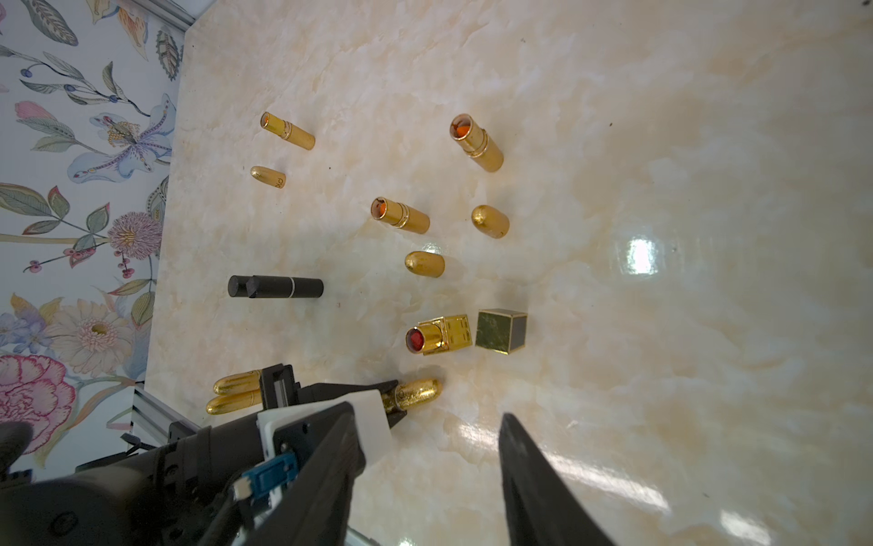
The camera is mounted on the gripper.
- How far in front of the tool tip does the black lipstick sit along the approach axis, ignoring sideways offset?
- 19.1cm
- How much left-right adjustment before the fingers are lined up with the black lipstick?
- left 14.6cm
